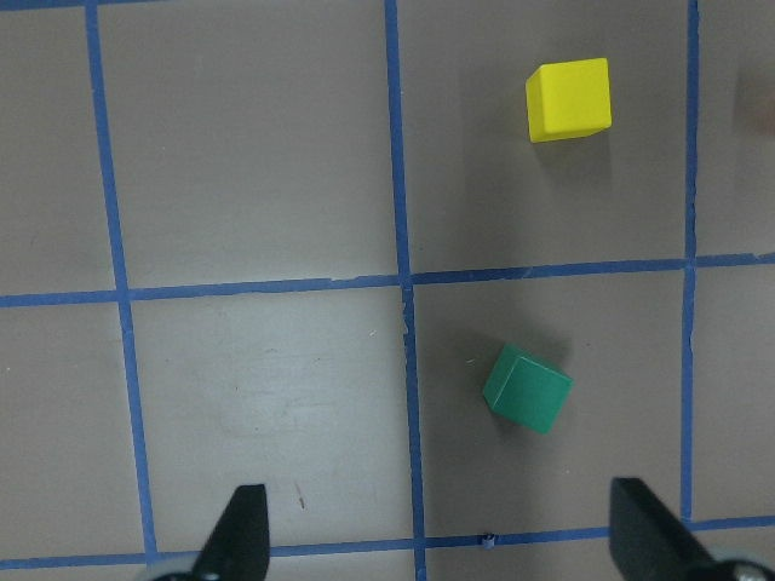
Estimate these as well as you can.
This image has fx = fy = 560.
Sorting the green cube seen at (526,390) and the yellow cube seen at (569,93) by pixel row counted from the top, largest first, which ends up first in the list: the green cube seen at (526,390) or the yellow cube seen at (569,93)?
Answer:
The green cube.
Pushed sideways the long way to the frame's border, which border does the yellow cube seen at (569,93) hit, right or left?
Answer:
Left.
